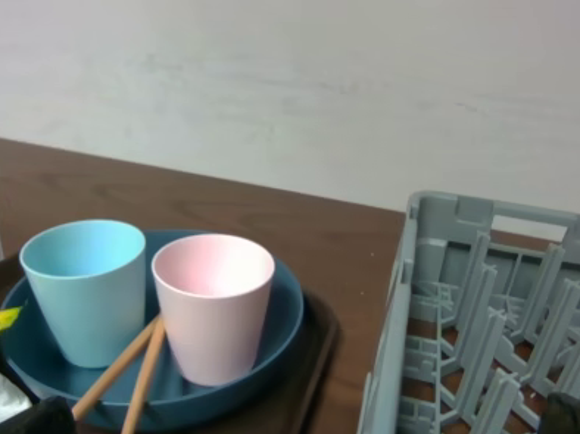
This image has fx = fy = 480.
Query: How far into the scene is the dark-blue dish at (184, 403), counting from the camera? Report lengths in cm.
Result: 26.6cm.
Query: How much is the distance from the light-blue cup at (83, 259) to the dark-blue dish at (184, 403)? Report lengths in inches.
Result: 5.4in.
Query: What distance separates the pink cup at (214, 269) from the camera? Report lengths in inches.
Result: 12.9in.
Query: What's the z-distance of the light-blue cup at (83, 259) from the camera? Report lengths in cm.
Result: 33.2cm.
